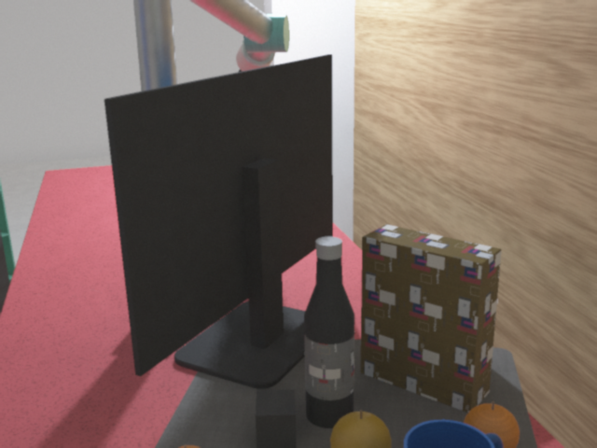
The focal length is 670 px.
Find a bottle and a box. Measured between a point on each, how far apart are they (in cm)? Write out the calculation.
Bottle: pixel (329, 340), depth ≈ 77.0 cm
Box: pixel (429, 314), depth ≈ 82.8 cm
Difference across the image ≈ 12.8 cm
Depth difference = 82.8 − 77.0 = 5.8 cm
Distance = √(difference across the image² + depth difference²) = √(12.8² + 5.8²) = 14.1 cm
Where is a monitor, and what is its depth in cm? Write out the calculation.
Pixel: (222, 215)
Edges: (217, 77), (253, 387)
Apparent span = √((253 − 217)² + (387 − 77)²) = 312 px
Real span ≈ 40.7 cm
Distance from the camera = focal length × real span ÷ apparent span = 670 × 40.7 ÷ 312 = 87.4 cm
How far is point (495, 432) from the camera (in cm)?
72.4
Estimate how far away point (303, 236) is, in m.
1.091
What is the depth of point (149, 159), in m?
0.731
